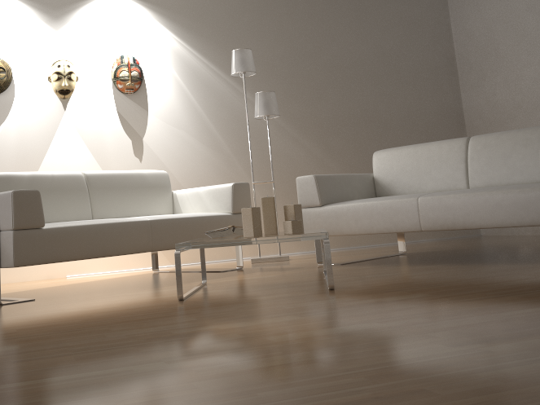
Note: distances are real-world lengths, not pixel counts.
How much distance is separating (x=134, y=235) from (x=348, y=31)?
338cm

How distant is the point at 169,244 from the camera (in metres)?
4.37

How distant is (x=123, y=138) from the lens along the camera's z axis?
5.76m

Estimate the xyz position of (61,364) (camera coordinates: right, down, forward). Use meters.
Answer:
(-0.55, 0.42, 1.94)

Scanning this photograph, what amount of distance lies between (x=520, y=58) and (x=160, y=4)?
3163mm

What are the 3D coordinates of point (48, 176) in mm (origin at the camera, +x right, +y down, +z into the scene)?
(-1424, -161, 4533)

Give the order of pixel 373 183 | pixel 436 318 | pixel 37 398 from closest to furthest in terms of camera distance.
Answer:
pixel 37 398
pixel 436 318
pixel 373 183

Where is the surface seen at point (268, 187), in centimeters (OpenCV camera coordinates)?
(-2, -14, 623)

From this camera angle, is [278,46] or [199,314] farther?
[278,46]

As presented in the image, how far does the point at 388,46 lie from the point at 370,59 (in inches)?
9.7

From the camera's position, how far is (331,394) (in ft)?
4.73

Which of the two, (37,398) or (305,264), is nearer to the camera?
(37,398)

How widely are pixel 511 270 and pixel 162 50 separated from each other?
3.53 m

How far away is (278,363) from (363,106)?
509 centimetres

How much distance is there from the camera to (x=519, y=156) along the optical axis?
437 centimetres

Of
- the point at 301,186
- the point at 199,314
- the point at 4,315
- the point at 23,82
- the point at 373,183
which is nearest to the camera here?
the point at 199,314

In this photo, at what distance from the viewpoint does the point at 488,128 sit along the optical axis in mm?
6741

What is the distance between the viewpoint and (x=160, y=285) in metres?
4.17

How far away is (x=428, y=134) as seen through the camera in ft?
22.5

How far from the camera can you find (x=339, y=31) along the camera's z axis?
6.58 meters

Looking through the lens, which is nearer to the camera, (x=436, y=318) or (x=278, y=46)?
(x=436, y=318)

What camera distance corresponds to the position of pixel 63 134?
5.58 metres

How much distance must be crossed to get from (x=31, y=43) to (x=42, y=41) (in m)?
0.09
